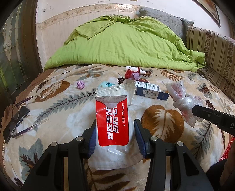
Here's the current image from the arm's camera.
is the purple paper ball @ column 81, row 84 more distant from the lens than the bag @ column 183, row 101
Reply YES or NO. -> YES
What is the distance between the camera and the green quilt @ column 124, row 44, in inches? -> about 19.5 in
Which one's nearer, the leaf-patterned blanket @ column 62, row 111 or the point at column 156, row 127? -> the point at column 156, row 127
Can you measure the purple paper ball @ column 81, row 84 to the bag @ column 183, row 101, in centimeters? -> about 28.9 cm
